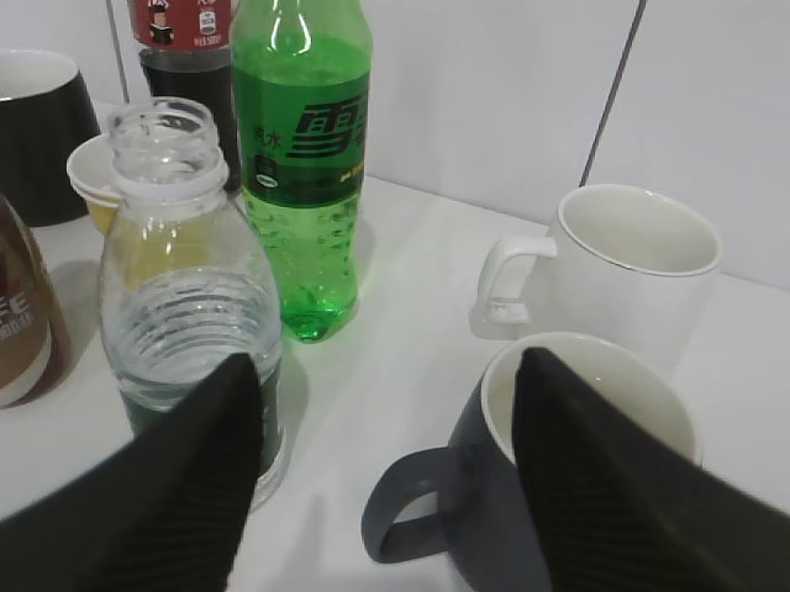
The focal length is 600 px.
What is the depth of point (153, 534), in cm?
7.0
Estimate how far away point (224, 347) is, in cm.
19.7
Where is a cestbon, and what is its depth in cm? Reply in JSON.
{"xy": [185, 308], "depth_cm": 18.9}
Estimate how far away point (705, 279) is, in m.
0.280
